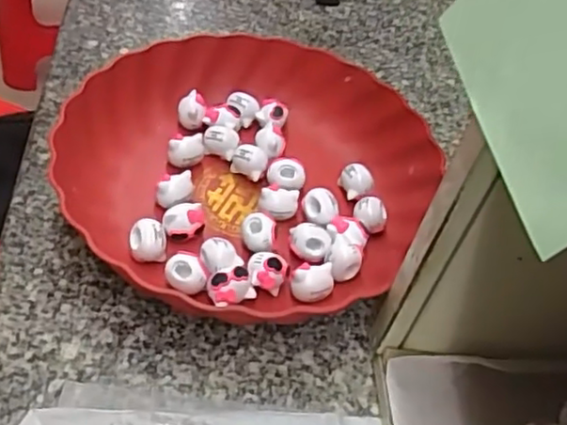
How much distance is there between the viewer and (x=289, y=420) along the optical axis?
323mm

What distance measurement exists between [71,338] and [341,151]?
238mm

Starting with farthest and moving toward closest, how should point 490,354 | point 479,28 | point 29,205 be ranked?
point 29,205 → point 490,354 → point 479,28

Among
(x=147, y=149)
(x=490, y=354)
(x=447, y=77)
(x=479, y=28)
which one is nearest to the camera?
(x=479, y=28)

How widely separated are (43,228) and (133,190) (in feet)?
0.212

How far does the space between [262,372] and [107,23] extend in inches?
14.28

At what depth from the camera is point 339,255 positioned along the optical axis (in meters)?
0.387

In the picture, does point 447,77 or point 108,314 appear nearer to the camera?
point 108,314

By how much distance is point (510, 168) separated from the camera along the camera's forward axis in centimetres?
16.4

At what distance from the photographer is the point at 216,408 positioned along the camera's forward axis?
0.330 metres

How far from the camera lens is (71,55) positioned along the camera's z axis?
1.729ft

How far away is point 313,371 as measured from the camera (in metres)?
0.359

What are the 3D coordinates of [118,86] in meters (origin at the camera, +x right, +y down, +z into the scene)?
(-0.116, -0.089, 0.447)

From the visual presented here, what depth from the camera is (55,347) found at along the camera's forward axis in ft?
1.133

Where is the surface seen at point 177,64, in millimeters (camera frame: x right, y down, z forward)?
(-78, -109, 471)

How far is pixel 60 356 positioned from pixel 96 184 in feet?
0.404

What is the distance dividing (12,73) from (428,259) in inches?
68.30

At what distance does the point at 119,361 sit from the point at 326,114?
245mm

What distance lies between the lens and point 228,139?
450 mm

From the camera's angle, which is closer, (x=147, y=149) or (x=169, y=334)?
(x=169, y=334)

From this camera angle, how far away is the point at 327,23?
60.9 centimetres

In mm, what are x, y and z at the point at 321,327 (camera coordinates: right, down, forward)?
(22, 67, 377)

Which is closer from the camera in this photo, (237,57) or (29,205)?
(29,205)
